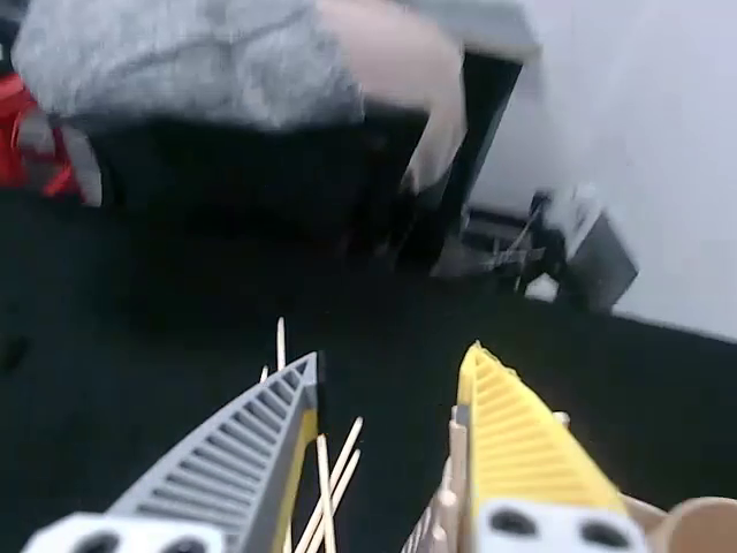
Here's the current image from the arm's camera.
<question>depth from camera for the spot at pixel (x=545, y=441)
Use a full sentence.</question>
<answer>The range from the camera to the spot at pixel (x=545, y=441) is 93 millimetres.</answer>
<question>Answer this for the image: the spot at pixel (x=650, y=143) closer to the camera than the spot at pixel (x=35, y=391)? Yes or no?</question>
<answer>no</answer>
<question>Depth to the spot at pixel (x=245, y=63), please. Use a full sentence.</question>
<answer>In this image, the depth of the spot at pixel (x=245, y=63) is roughly 358 millimetres.</answer>
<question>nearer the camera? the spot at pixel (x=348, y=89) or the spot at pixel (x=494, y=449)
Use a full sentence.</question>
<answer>Of the spot at pixel (x=348, y=89) and the spot at pixel (x=494, y=449), the one in front from the camera's view is the spot at pixel (x=494, y=449).</answer>
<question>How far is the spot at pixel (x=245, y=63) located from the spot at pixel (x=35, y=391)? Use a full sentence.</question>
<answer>A straight line from the spot at pixel (x=245, y=63) to the spot at pixel (x=35, y=391) would be 262 millimetres long.</answer>
